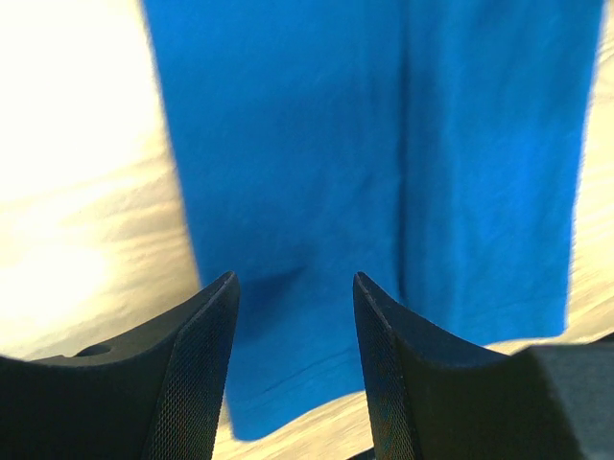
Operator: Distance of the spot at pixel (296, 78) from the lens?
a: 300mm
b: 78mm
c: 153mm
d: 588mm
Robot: c
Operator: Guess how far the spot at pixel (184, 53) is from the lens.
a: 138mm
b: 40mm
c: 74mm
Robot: a
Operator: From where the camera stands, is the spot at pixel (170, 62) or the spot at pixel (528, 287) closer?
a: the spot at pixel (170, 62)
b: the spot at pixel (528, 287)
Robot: a
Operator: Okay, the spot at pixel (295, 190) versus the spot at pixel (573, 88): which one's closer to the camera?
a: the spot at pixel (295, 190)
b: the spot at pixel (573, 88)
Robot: a
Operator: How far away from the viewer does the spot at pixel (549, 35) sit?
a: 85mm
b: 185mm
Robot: b
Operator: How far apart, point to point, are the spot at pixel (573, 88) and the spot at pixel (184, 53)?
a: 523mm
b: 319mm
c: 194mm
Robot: c
